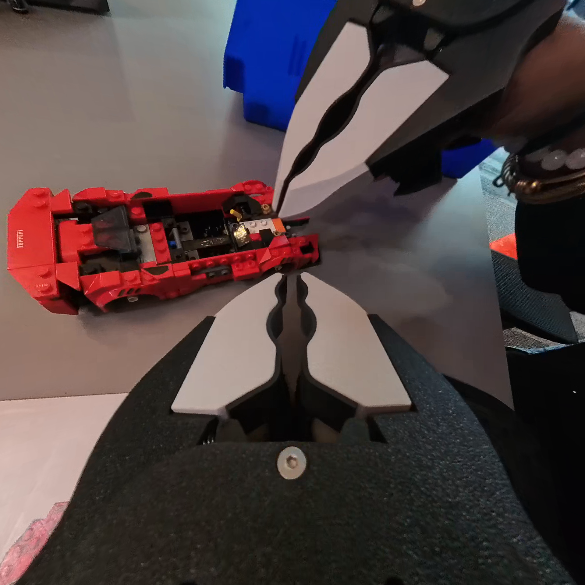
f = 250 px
| more remote of the blue bin located at <262, 63> and the partly built red lego car located at <164, 246> | the blue bin |
| spatial distance point <465, 374> to the blue bin located at <262, 63> | 0.292 metres |
| point <276, 62> camera depth | 0.199 metres |
| point <545, 167> distance from the partly built red lego car located at <164, 246> | 0.228 metres |
| viewer distance to point <224, 225> | 0.179 metres |
| point <545, 167> or point <465, 374> farther away | point <465, 374> |
| camera range to point <345, 445> | 0.052 metres |
